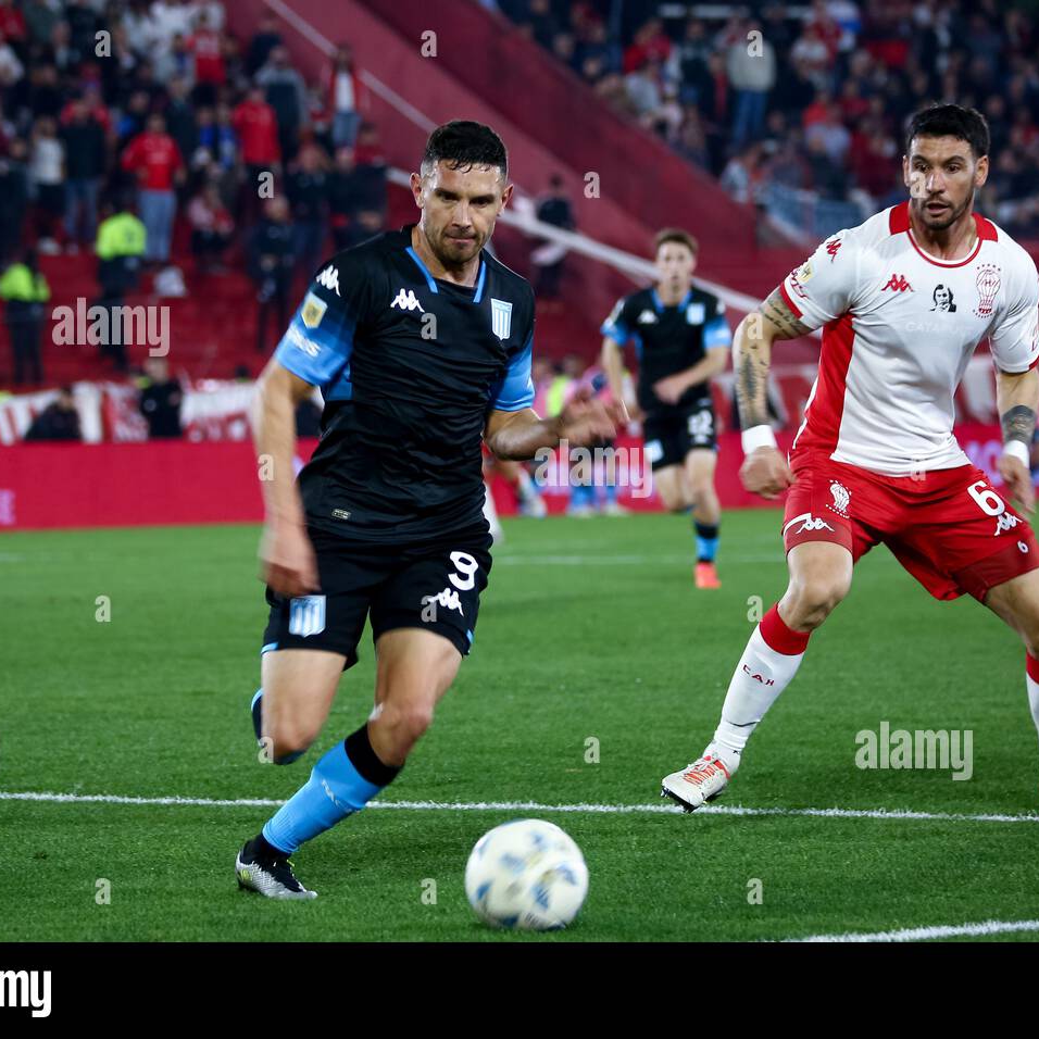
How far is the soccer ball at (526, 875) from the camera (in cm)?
501.6
